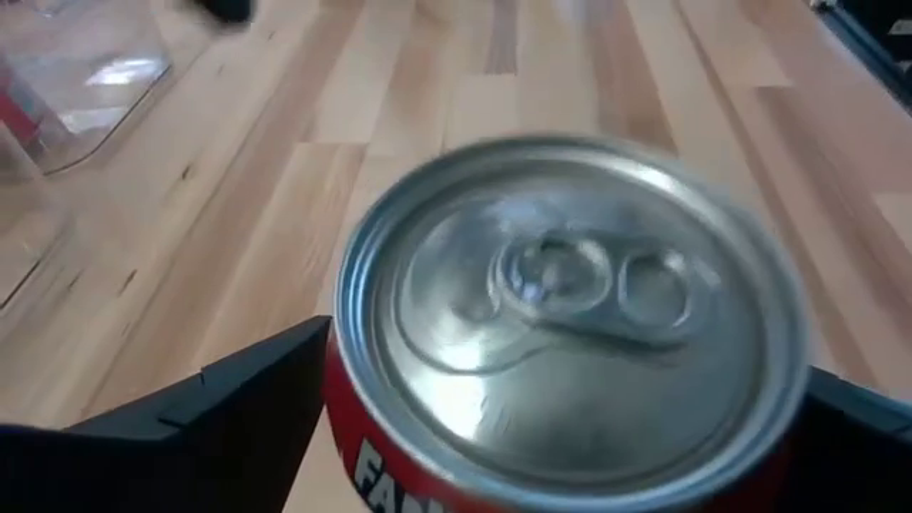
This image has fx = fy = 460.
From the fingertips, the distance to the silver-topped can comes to 0.05 m.
